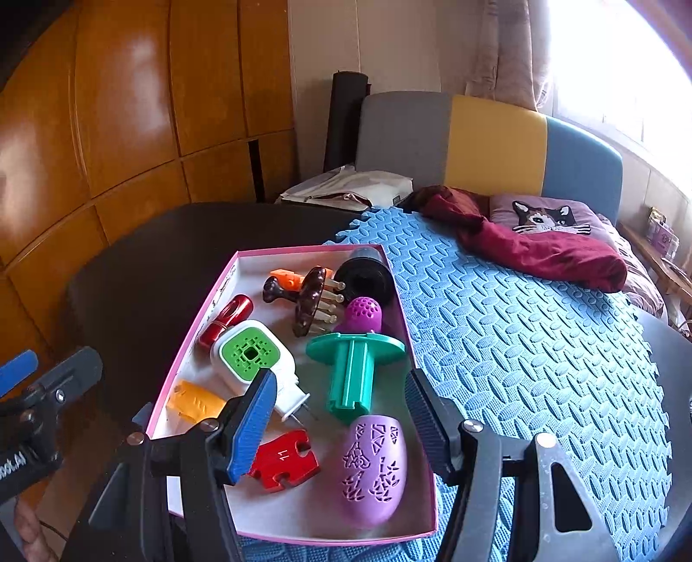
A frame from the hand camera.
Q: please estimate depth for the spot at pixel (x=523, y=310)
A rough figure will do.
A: Close to 26 cm.
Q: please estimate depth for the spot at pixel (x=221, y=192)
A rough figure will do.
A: Close to 100 cm.
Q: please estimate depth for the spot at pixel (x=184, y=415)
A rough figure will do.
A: Close to 16 cm.
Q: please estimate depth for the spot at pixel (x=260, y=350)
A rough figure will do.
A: Close to 18 cm.
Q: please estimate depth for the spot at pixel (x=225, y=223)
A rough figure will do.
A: Close to 54 cm.
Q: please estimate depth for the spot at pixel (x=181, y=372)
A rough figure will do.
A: Close to 19 cm.
